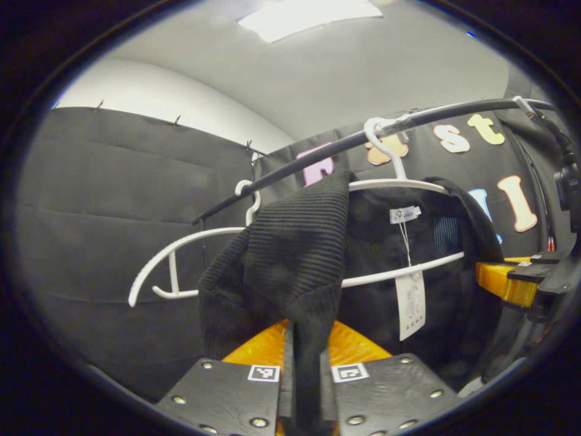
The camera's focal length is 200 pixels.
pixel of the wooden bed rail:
no wooden bed rail in view
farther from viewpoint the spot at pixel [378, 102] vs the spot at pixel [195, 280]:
the spot at pixel [378, 102]
